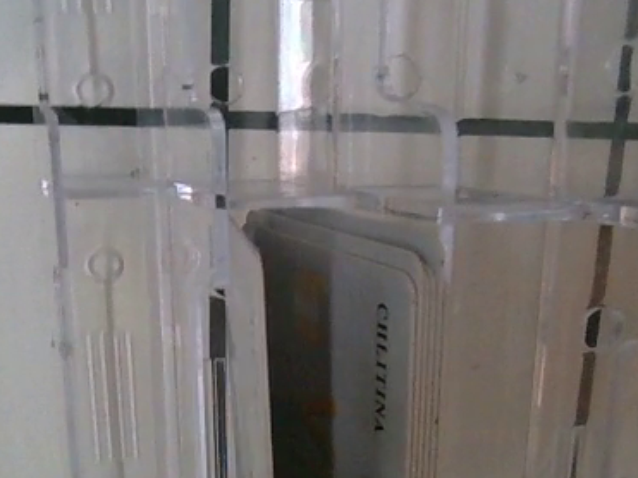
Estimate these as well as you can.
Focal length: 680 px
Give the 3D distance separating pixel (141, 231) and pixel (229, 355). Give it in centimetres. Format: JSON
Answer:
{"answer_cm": 3.5}
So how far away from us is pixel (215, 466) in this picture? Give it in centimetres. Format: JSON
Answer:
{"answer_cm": 15.9}
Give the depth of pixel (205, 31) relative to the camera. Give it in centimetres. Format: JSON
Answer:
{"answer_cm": 14.4}
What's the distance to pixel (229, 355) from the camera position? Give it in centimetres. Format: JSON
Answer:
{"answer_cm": 15.5}
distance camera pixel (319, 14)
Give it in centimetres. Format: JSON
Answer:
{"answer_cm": 14.9}
